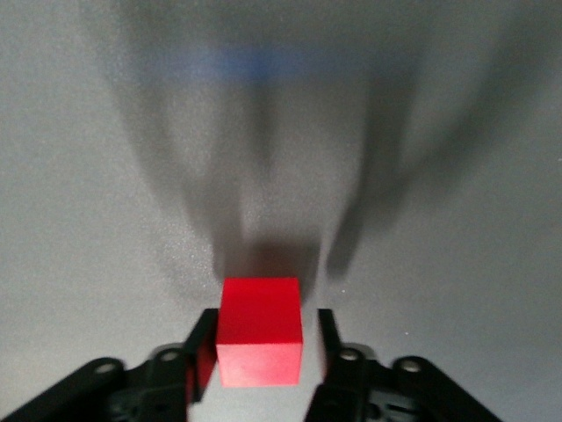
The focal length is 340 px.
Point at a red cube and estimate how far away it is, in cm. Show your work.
Position in the image: (260, 327)
Edges: (259, 278), (259, 385)
Span in pixels = 385 - 278 = 107 px
Real span ≈ 4.5 cm
Depth = focal length * real span / span in pixels = 340 * 4.5 / 107 = 14.3 cm
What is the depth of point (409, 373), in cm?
10.3
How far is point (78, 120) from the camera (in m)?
0.111
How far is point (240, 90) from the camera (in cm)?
10.7
